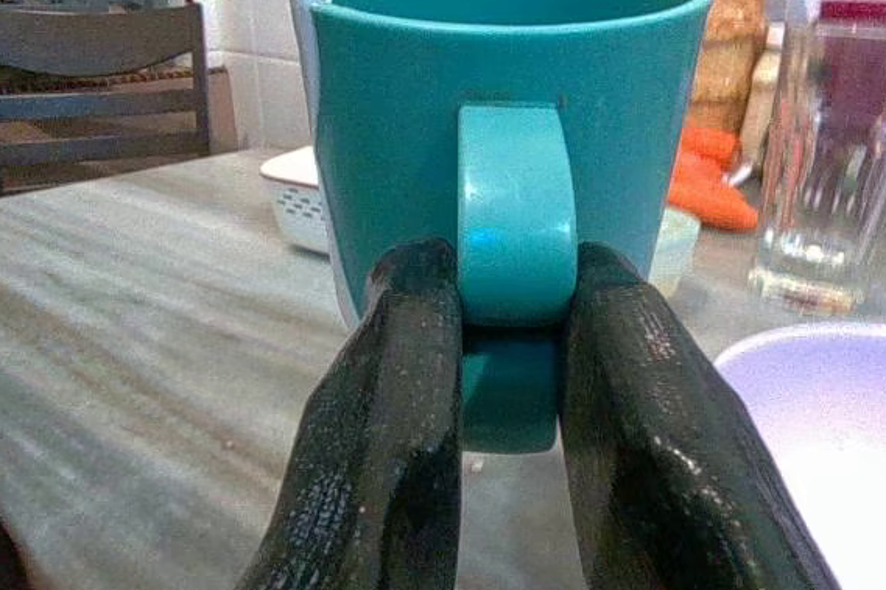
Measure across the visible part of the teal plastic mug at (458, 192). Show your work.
Physical size ≈ 6.9 cm
Endpoints: (320, 176), (660, 216)
Size in pixels = √((660 - 320)² + (216 - 176)²) = 342 px
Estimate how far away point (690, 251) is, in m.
0.335
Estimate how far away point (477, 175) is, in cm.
8.2
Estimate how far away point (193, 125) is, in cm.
113.2
